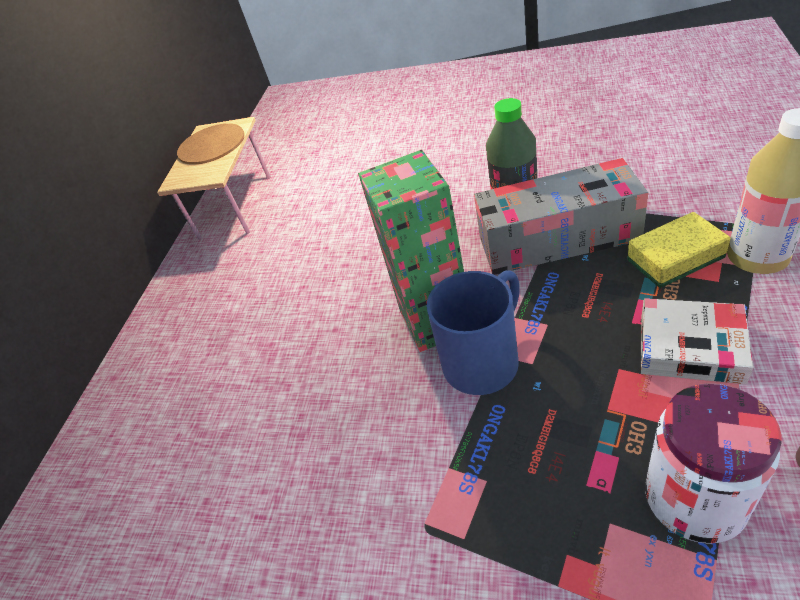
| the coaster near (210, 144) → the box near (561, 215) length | 52.1 cm. |
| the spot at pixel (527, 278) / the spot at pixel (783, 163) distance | 27.0 cm. |
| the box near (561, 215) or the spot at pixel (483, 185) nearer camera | The box near (561, 215). |
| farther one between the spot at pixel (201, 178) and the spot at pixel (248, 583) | The spot at pixel (201, 178). |
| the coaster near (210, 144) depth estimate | 85.0 cm. |
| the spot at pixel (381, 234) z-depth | 55.0 cm. |
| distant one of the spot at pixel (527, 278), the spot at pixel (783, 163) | The spot at pixel (527, 278). |
